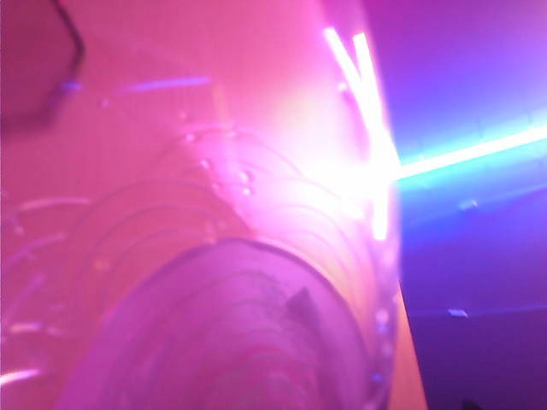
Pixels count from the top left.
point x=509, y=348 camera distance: 1.41 metres
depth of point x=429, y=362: 1.55 metres
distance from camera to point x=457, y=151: 1.52 metres
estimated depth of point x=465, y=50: 1.49 metres
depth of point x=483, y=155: 1.48 metres
